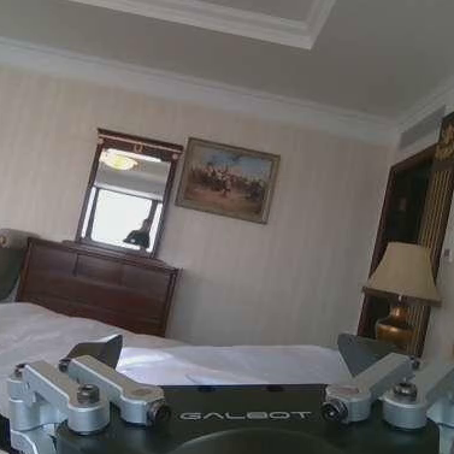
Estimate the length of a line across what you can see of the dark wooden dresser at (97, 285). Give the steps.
True size ≈ 109.6 cm
Edge pixels: (24, 269), (172, 302)
Size in pixels = √((172 - 24)² + (302 - 269)²) = 152 px
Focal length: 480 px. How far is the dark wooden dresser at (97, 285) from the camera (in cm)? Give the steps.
Depth = focal length × true size / size in pixels = 480 × 109.6 / 152 = 346.1 cm
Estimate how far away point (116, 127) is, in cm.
391.8
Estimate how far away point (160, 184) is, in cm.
386.7
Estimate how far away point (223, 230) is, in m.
3.879
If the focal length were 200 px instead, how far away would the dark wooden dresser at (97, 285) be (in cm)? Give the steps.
Depth = focal length × true size / size in pixels = 200 × 109.6 / 152 = 144.2 cm
